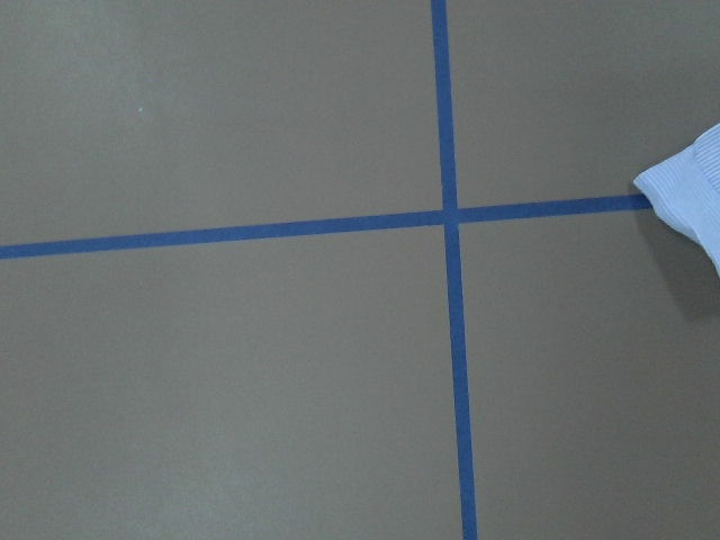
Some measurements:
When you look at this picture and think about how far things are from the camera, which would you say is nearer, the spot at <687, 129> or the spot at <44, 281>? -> the spot at <687, 129>
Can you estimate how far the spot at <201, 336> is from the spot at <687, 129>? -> 36.0cm
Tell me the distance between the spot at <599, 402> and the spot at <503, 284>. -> 10.1cm
